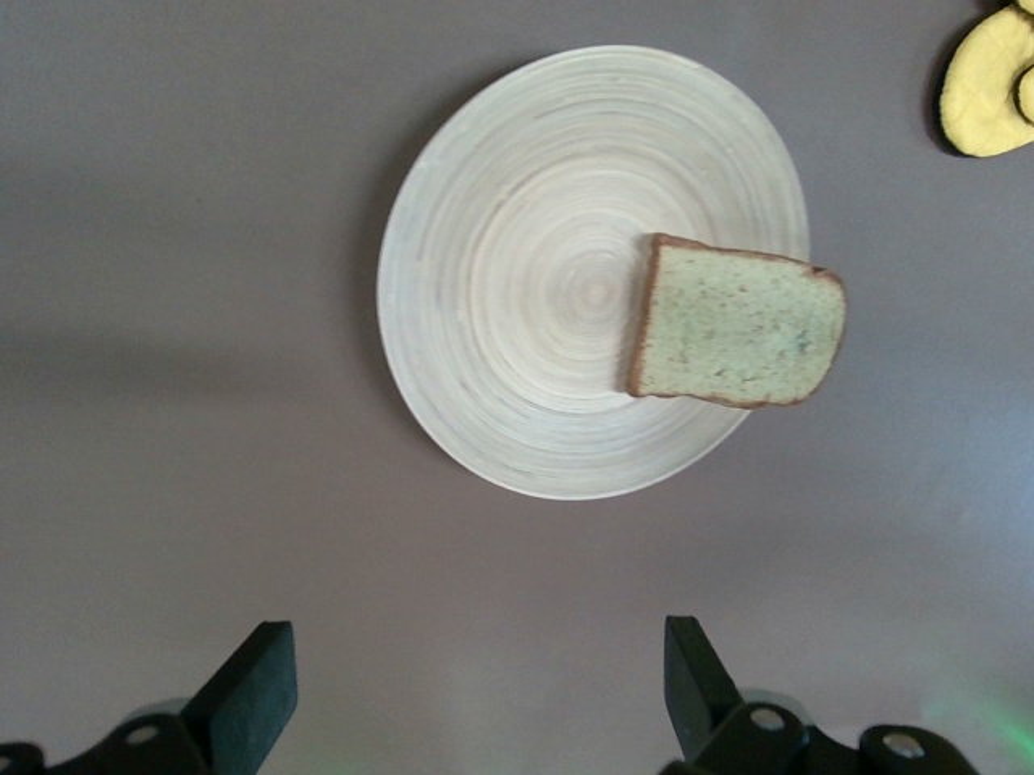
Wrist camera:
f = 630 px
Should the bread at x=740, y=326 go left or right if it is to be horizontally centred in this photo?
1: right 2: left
2
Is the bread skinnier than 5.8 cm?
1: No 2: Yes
1
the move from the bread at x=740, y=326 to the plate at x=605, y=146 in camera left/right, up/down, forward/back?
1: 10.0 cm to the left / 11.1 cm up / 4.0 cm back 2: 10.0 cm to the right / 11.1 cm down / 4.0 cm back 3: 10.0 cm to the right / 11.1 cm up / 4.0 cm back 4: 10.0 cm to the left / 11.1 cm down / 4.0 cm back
1
